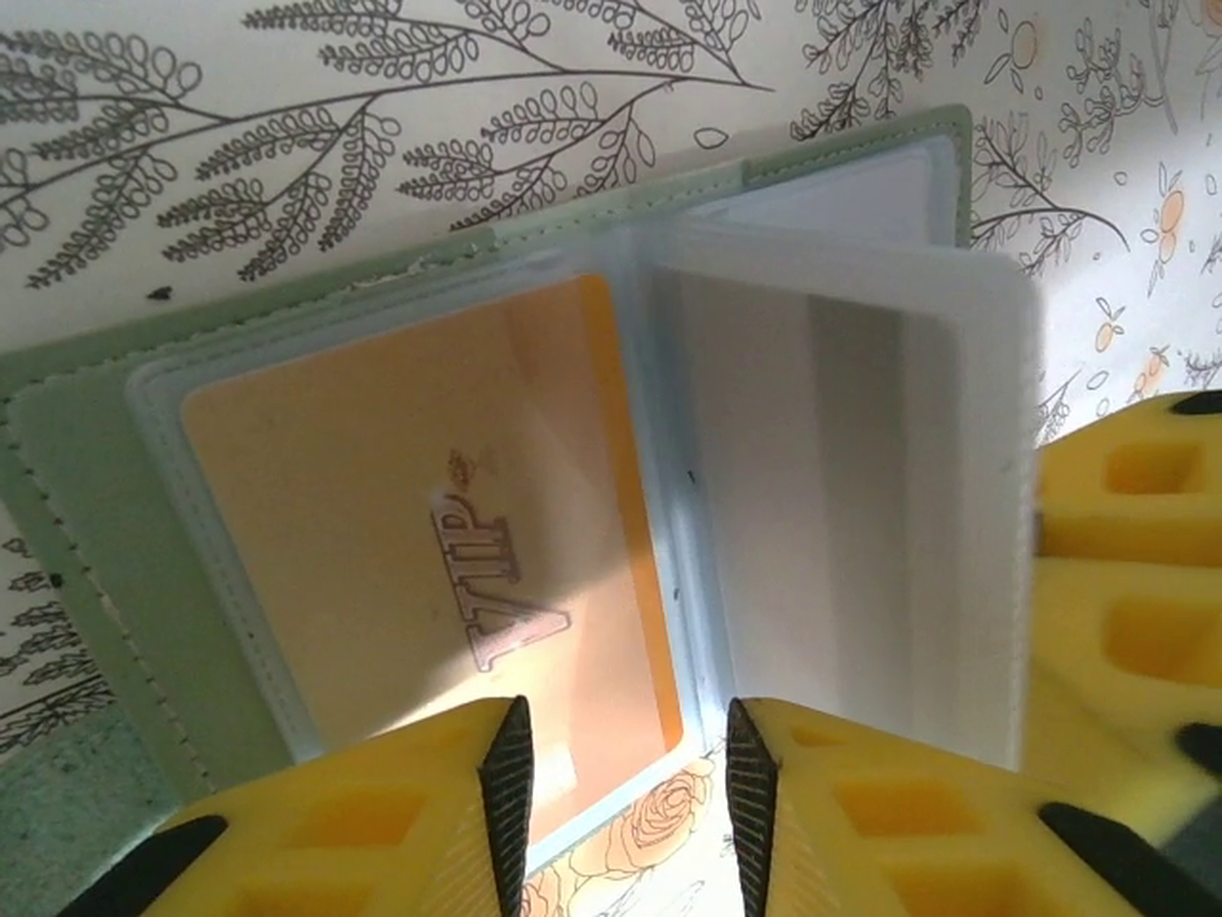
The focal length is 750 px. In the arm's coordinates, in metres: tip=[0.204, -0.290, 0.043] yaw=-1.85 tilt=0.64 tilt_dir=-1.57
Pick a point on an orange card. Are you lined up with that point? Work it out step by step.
Orange card: pixel (384, 554)
Going straight down, the gripper lands at: (520, 637)
Error right in the image ~ -0.020 m
Error up in the image ~ 0.019 m
Image right, in the arm's axes = (cos(yaw), sin(yaw)) = (cos(-1.85), sin(-1.85)) = (-0.276, -0.961)
Image up, in the arm's axes = (-sin(yaw), cos(yaw)) = (0.961, -0.276)
Move = error right * image right + error up * image up = -0.020 * (-0.276, -0.961) + 0.019 * (0.961, -0.276) = (0.024, 0.014) m
Goal = tip + move = (0.204, -0.290) + (0.024, 0.014) = (0.228, -0.276) m
Distance to move = sqrt(0.024**2 + 0.014**2) = 0.028 m
Lined up (within 0.02 m)? 0.028 >= 0.02, so no
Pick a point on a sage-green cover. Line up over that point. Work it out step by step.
Sage-green cover: pixel (75, 497)
Going straight down, the gripper lands at: (520, 637)
Error right in the image ~ -0.051 m
Error up in the image ~ 0.034 m
Image right, in the arm's axes = (cos(yaw), sin(yaw)) = (cos(-1.85), sin(-1.85)) = (-0.276, -0.961)
Image up, in the arm's axes = (-sin(yaw), cos(yaw)) = (0.961, -0.276)
Move = error right * image right + error up * image up = -0.051 * (-0.276, -0.961) + 0.034 * (0.961, -0.276) = (0.047, 0.040) m
Goal = tip + move = (0.204, -0.290) + (0.047, 0.040) = (0.251, -0.250) m
Distance to move = sqrt(0.047**2 + 0.040**2) = 0.062 m
Already lined up (within 0.02 m)? 0.062 >= 0.02, so no
